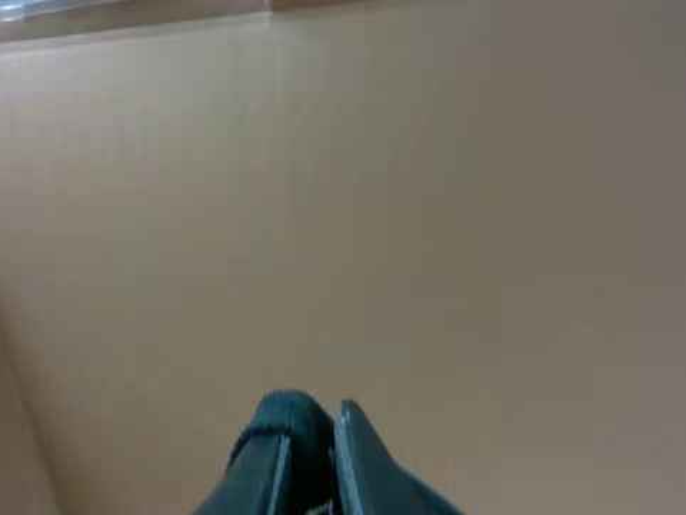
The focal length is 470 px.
Q: If you measured straight from the point at x=177, y=435 to the point at x=62, y=125 with a ruler, what would you get? No need to be exact. Use a full sentence.
A: The point at x=177, y=435 and the point at x=62, y=125 are 41 cm apart.
Q: I need to know if the point at x=460, y=282 is closer than 34 cm to the camera. (Y/N)
A: N.
Q: Is the point at x=582, y=462 more in the foreground than the point at x=505, y=176? (Y/N)
A: N.
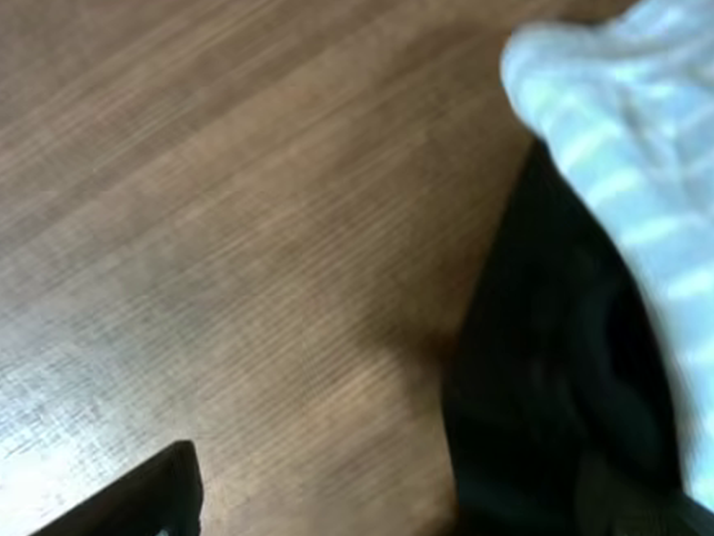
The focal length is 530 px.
Q: If you measured straight from the point at x=520, y=156 to the point at x=309, y=221 with a ruler, what would you get? No need to be exact. Use a full sentence.
A: The point at x=520, y=156 and the point at x=309, y=221 are 6 cm apart.
Q: I need to know if the point at x=309, y=221 is closer than 34 cm to the camera. (Y/N)
A: Y.
Q: Is the point at x=115, y=391 more in the foreground than the point at x=616, y=504? (Y/N)
A: N.
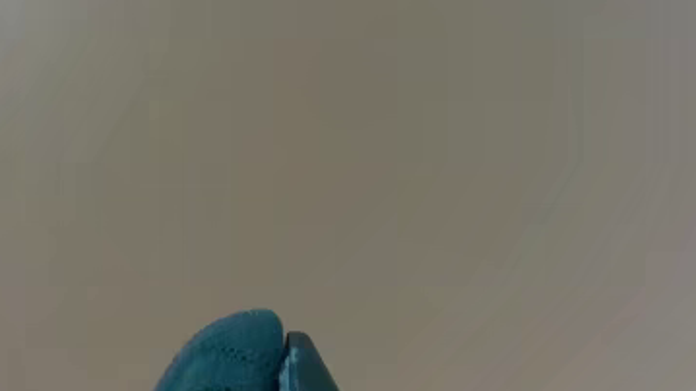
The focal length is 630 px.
Q: If you measured straight from the point at x=138, y=237 to the point at x=689, y=233 with a ruler, what would you get? No need to be exact. Use a full sentence.
A: The point at x=138, y=237 and the point at x=689, y=233 are 41 cm apart.
Q: I need to know if the point at x=214, y=86 is closer than 20 cm to the camera. (Y/N)
A: N.
Q: Is the point at x=404, y=386 more in the foreground than the point at x=132, y=215? (Y/N)
A: N.
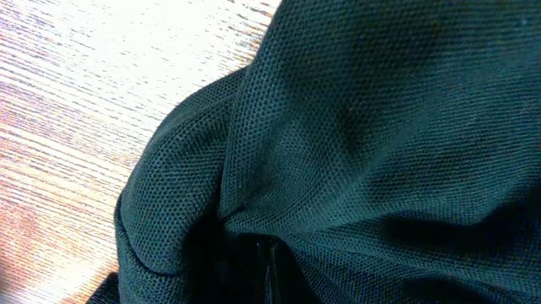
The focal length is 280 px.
Q: If you measured straight from the point at x=124, y=198 to the point at x=519, y=45 with a ruler, what would you get? No need to be exact. Use a full sentence.
A: The point at x=124, y=198 and the point at x=519, y=45 are 11 cm apart.
Q: I need to know if the point at x=126, y=26 is closer than 4 cm to the camera. (Y/N)
A: N.
